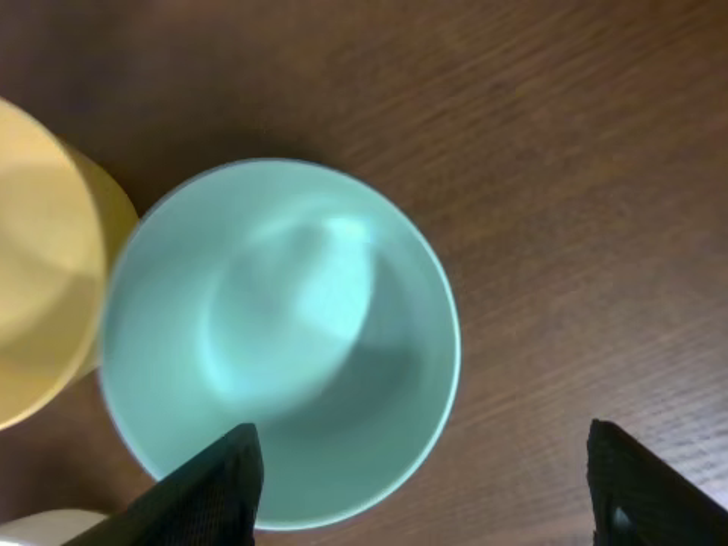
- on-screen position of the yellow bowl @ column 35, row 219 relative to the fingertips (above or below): above
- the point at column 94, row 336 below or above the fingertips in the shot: above
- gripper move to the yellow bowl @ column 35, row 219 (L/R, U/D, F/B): 16.2 cm left, 0.5 cm up, 12.5 cm forward
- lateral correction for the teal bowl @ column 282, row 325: left
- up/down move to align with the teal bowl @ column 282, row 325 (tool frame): 3.4 cm down
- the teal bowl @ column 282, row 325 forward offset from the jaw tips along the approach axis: 10.5 cm
